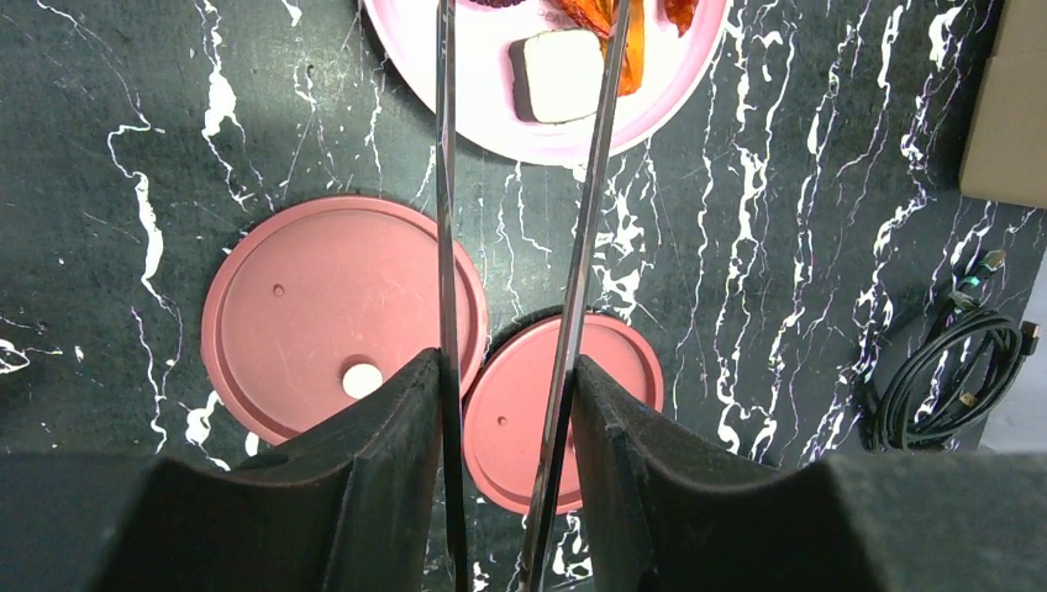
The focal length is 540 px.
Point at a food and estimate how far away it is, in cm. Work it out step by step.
Pixel: (557, 58)
Endpoints: (553, 31), (563, 120)
Size in pixels = sqrt((563 - 553)^2 + (120 - 31)^2) = 90 px
True size: about 4.1 cm
Depth = focal length * true size / size in pixels = 540 * 4.1 / 90 = 24.6 cm
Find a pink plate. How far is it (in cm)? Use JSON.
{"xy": [532, 142], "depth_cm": 28.0}
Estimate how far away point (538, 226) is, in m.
0.316
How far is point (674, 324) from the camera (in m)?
0.378
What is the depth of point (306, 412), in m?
0.293
